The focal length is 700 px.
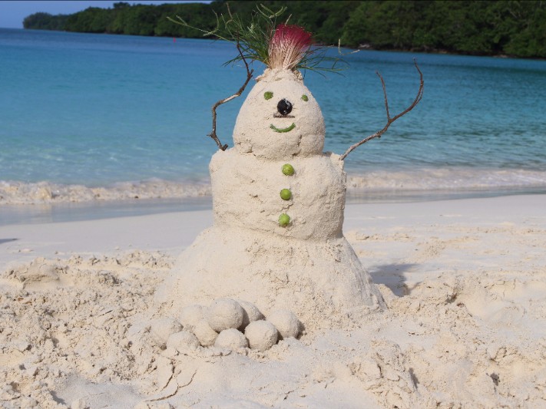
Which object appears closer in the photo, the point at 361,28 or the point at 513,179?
the point at 513,179

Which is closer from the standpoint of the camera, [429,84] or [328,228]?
[328,228]

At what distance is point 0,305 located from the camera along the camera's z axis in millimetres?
4462

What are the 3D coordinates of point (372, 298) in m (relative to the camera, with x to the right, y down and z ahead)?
(0.63, 0.60, 4.45)

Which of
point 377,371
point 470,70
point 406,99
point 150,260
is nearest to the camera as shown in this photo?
point 377,371

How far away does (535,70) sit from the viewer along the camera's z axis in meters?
47.0

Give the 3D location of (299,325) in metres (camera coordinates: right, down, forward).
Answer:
(0.16, 0.70, 4.07)

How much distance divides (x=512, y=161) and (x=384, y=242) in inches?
323

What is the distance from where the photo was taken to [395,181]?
11646 millimetres

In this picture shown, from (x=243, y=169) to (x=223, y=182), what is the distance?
0.16m

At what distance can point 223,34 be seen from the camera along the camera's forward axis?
4.74m

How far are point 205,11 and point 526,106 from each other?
47280 millimetres

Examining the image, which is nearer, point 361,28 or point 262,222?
point 262,222

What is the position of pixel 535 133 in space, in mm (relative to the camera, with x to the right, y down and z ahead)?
(7008, -1885, 18731)

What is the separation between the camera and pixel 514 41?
62.6 metres

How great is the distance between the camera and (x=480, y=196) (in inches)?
420

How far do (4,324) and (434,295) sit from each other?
9.14ft

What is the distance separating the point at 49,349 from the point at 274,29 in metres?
2.32

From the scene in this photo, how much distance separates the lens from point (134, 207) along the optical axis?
8938 mm

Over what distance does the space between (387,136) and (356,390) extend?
522 inches

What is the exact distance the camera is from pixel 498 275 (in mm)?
6026

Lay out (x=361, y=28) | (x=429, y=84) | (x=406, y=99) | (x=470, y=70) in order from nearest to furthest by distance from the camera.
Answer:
(x=406, y=99) → (x=429, y=84) → (x=470, y=70) → (x=361, y=28)

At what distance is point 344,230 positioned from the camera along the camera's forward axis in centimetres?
769
